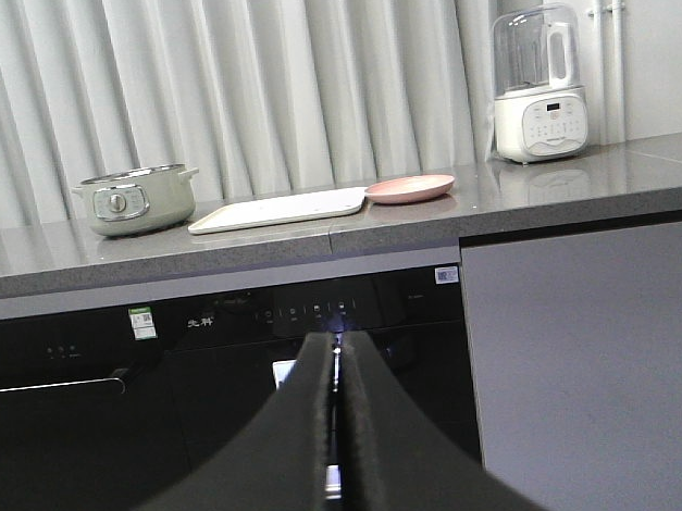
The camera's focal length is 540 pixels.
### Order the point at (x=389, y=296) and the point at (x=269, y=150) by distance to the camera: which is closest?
The point at (x=389, y=296).

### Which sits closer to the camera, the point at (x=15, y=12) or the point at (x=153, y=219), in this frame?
The point at (x=153, y=219).

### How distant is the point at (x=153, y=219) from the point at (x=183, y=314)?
279 millimetres.

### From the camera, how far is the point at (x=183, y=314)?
1035 millimetres.

